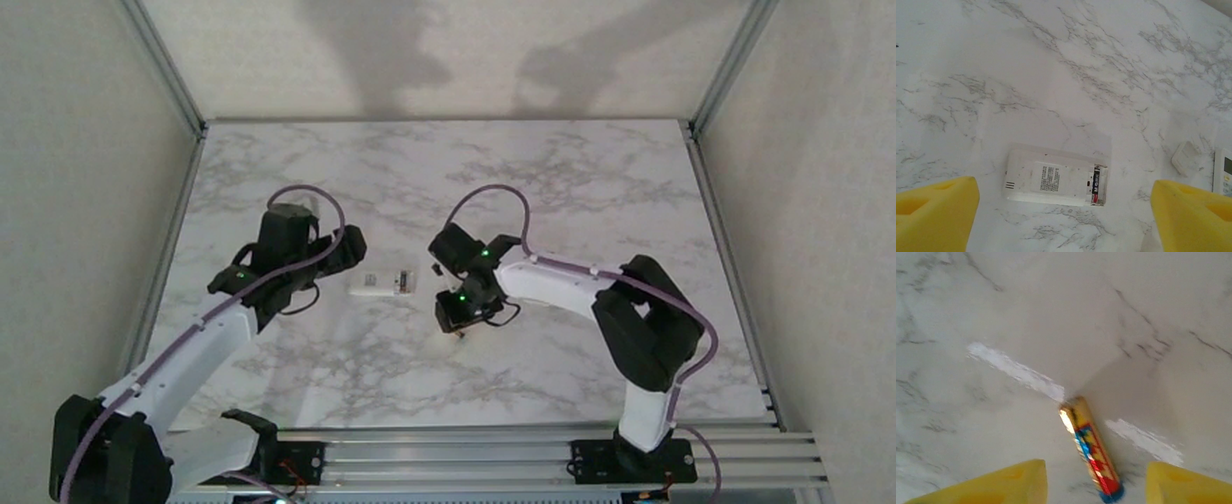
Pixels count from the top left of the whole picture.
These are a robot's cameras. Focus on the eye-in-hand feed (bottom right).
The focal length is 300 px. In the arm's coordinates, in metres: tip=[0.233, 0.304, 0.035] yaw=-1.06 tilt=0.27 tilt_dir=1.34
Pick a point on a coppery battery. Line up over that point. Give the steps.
Coppery battery: at (1092, 450)
Where the gripper would land: (1107, 445)
Gap right in the picture ≈ -0.005 m
Gap up in the picture ≈ -0.001 m
Picture right, in the arm's axes = (cos(yaw), sin(yaw)) = (cos(-1.06), sin(-1.06)) = (0.489, -0.872)
Picture up, in the arm's axes = (-sin(yaw), cos(yaw)) = (0.872, 0.489)
Move = gap right * picture right + gap up * picture up = -0.005 * (0.489, -0.872) + (-0.001) * (0.872, 0.489) = (-0.003, 0.004) m
New position = tip + move = (0.233, 0.304) + (-0.003, 0.004) = (0.230, 0.308) m
Distance to move = sqrt((-0.003)^2 + 0.004^2) = 0.005 m
Already lined up (within 0.02 m)? 0.005 < 0.02, so yes
